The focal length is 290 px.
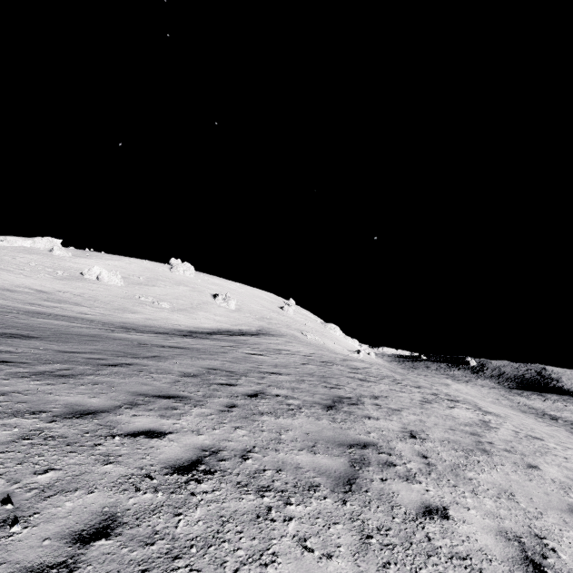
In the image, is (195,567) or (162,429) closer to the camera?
(195,567)

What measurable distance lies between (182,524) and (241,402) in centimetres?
423

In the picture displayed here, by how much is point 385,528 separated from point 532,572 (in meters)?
1.61

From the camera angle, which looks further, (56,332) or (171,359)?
(56,332)

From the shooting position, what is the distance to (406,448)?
619 centimetres

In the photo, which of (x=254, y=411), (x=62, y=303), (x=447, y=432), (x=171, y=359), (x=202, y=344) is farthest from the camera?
(x=62, y=303)

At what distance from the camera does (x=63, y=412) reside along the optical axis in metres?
4.46

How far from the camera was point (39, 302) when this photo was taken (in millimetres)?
32766

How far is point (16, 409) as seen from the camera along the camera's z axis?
4.25 m

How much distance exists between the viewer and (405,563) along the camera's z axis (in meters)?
2.80

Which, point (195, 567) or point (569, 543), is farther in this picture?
point (569, 543)

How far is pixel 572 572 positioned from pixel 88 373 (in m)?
8.82

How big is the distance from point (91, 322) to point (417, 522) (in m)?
26.4

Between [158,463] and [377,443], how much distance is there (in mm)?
4339

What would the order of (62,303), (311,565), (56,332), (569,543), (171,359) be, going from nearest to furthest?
(311,565), (569,543), (171,359), (56,332), (62,303)

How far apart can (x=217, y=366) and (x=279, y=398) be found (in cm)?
376

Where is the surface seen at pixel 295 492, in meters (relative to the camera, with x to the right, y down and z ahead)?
(0.11, 2.56, 3.60)

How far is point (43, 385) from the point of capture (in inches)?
218

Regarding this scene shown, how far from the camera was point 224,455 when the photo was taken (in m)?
4.18

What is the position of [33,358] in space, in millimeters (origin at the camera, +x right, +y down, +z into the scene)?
(-6607, 1895, 7592)

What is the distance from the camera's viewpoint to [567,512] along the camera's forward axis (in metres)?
5.06

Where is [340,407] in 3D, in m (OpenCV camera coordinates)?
(1.55, 3.52, 8.42)

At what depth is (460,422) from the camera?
1072 centimetres
